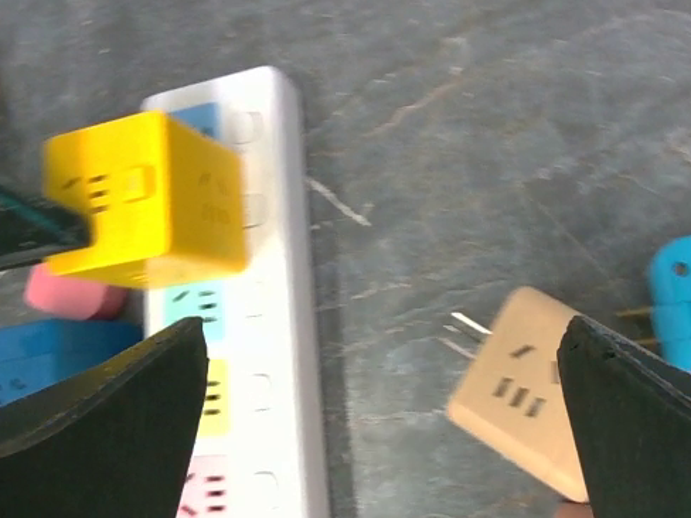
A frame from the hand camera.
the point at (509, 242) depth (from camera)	0.273 metres
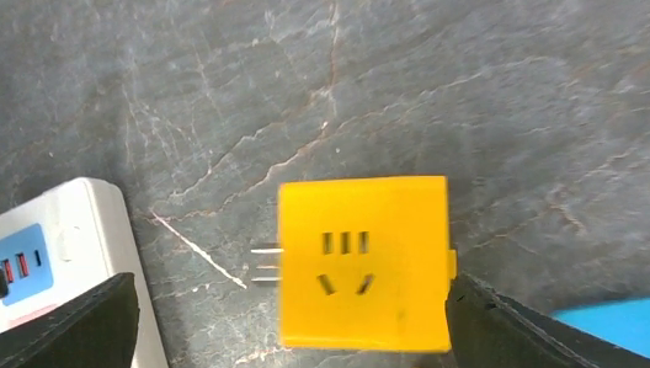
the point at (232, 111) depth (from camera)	0.272 metres
